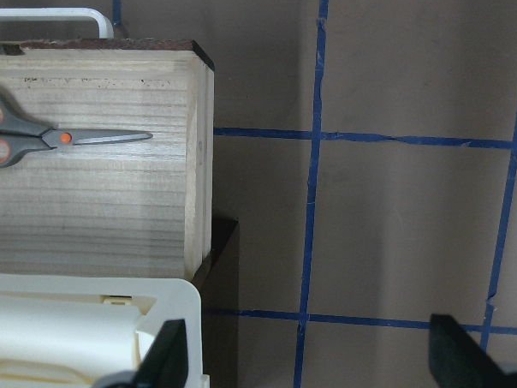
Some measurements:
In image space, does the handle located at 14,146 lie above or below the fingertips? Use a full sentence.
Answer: The handle located at 14,146 appears above the fingertips in the photo.
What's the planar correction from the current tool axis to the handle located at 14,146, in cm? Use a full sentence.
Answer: To line the gripper up with the handle located at 14,146 in its own frame, it should move 26.4 centimeters to the left and 6.8 centimeters up.
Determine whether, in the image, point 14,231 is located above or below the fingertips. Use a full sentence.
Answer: In the image, point 14,231 is above the fingertips.
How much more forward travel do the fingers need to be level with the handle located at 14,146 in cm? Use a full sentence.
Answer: To be level with the handle located at 14,146, the gripper must still advance 22.9 centimeters.
